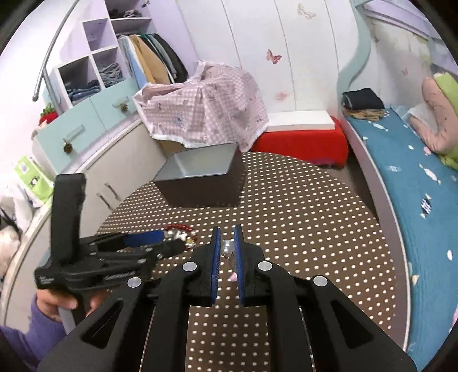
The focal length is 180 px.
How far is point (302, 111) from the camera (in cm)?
130.1
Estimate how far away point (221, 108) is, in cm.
84.5
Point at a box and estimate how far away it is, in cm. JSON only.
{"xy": [207, 176], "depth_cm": 25.6}
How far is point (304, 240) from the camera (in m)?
0.208
